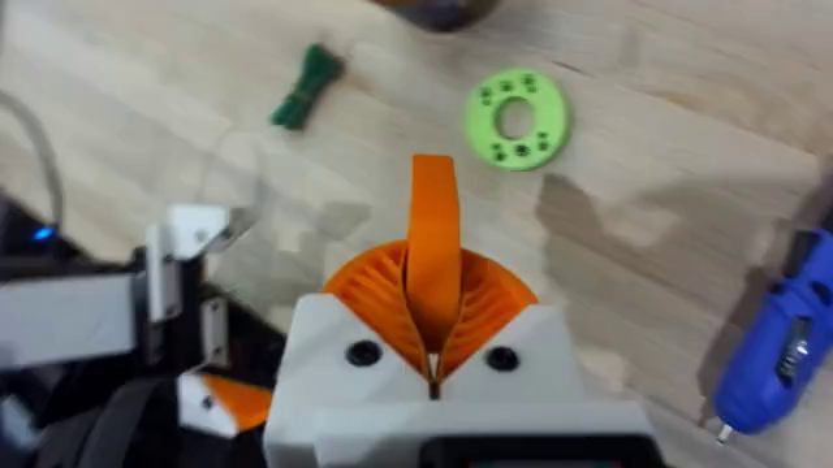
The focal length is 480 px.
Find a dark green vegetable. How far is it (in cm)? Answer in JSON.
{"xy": [302, 89], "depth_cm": 48.7}
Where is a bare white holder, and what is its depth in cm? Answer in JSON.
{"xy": [195, 234], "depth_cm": 34.0}
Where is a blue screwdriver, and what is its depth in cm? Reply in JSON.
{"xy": [781, 339], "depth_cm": 32.8}
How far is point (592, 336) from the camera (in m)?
0.41
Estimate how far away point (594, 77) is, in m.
0.41
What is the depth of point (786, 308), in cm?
32.8
